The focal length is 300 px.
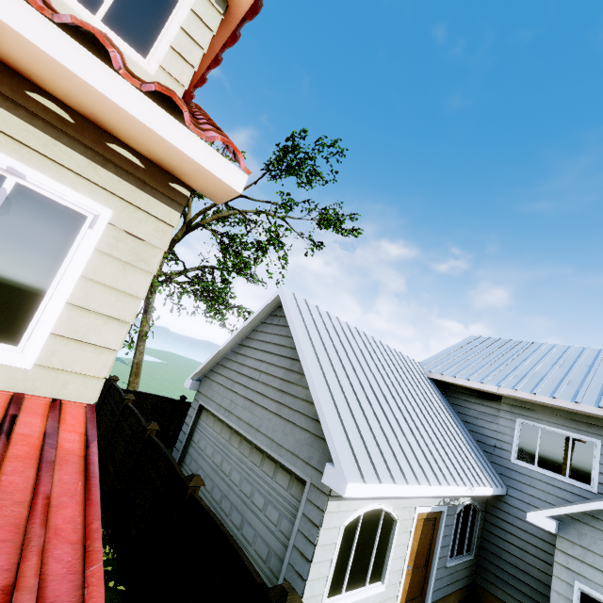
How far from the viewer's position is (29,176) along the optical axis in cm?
226

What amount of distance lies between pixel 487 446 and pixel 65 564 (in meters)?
12.3

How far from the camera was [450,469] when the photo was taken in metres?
7.41

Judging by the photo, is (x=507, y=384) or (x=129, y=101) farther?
(x=507, y=384)

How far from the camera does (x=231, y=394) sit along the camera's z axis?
824 cm

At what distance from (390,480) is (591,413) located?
23.6ft

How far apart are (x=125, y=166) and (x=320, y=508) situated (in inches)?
218

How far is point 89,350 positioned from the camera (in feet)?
8.31

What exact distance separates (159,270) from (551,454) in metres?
19.4

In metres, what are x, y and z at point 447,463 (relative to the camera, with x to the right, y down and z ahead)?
(3.63, 4.03, 7.53)

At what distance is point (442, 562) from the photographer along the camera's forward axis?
25.6 feet

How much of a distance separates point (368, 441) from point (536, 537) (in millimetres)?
7451

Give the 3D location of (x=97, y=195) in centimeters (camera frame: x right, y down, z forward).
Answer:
(-172, -89, 254)

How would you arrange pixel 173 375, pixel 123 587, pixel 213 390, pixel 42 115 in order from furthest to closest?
pixel 173 375 → pixel 213 390 → pixel 123 587 → pixel 42 115

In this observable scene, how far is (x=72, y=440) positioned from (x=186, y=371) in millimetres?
49036

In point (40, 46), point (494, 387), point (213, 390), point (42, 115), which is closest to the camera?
point (40, 46)

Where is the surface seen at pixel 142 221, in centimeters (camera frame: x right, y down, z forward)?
(-145, -73, 276)

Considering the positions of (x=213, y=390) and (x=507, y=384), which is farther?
(x=507, y=384)

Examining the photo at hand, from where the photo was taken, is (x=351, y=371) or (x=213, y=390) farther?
(x=213, y=390)

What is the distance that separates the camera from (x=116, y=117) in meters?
2.34

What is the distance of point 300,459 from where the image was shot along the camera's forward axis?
18.8 feet

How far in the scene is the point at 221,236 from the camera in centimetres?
2019

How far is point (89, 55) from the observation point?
6.81 feet
